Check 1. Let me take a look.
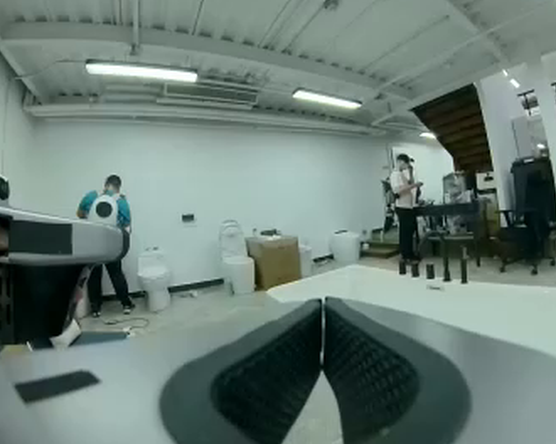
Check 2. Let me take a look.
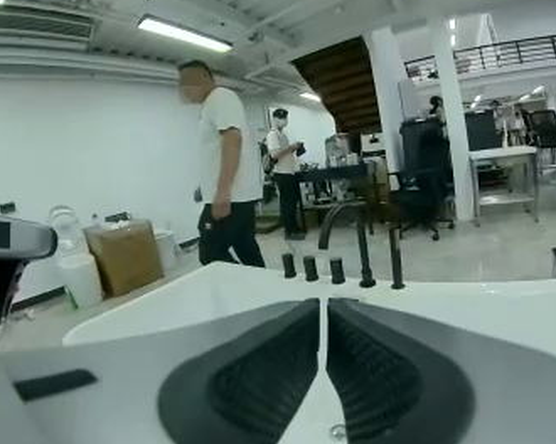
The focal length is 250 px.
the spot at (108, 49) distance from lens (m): 2.75
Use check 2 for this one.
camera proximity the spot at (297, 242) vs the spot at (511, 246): spot at (511, 246)
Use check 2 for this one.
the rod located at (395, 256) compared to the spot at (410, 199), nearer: rod located at (395, 256)
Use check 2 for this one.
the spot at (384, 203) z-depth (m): 3.20
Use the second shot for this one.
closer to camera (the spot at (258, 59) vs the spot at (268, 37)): spot at (268, 37)
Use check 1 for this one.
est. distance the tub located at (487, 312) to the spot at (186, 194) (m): 3.88
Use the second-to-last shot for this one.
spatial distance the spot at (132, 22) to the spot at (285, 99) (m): 2.69
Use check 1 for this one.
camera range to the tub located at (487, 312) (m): 0.97
